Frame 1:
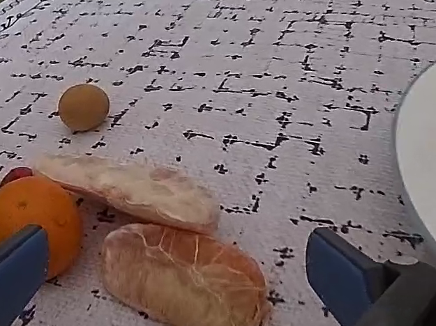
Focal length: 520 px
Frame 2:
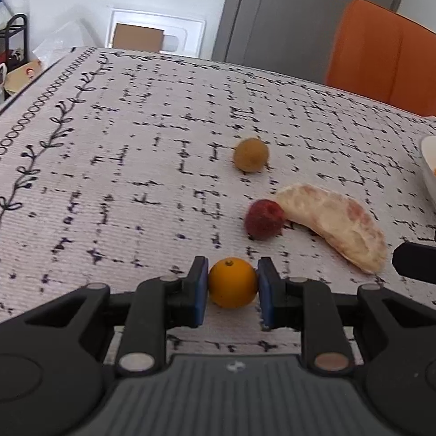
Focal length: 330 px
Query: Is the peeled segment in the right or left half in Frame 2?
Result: Right
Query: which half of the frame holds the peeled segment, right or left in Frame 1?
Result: Left
